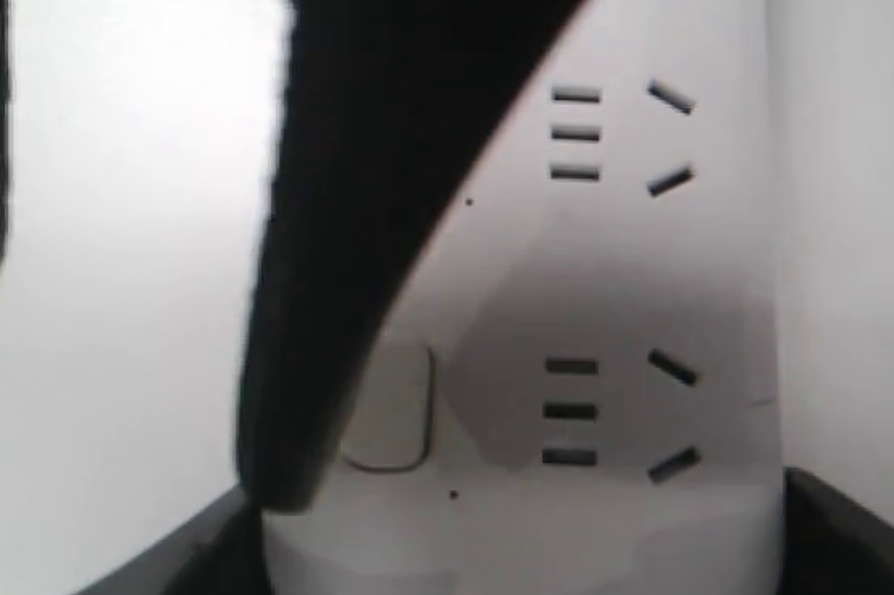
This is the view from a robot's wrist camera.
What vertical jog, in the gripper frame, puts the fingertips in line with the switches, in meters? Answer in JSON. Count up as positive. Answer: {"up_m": 0.028}
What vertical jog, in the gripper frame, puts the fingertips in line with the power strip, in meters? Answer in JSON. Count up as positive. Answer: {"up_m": 0.037}
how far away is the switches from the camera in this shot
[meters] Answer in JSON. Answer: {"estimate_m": 0.104}
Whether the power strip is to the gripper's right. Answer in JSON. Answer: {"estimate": true}
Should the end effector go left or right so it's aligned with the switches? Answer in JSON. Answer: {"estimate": "left"}
